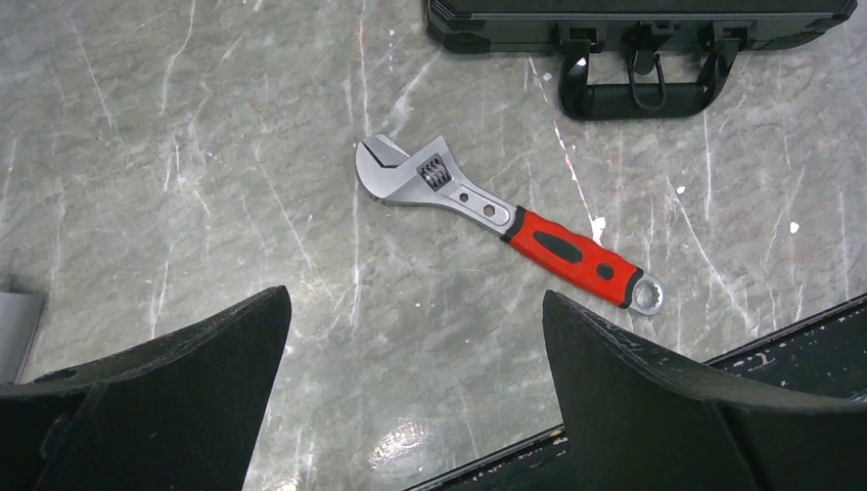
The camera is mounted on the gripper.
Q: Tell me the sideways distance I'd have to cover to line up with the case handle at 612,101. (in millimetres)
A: right by 141
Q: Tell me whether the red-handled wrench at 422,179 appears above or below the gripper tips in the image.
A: above
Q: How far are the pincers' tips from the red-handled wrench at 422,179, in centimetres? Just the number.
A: 18
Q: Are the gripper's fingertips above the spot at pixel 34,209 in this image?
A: no
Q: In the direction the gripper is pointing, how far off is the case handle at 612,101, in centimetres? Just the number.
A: 22
